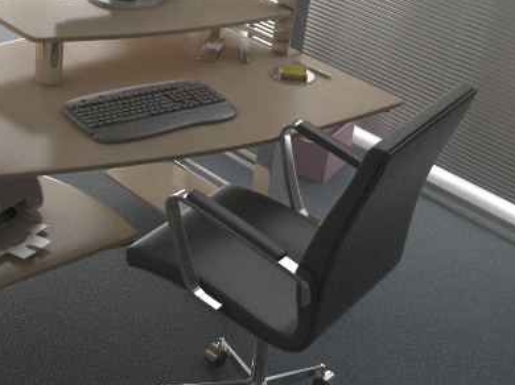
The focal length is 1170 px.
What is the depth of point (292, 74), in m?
3.571
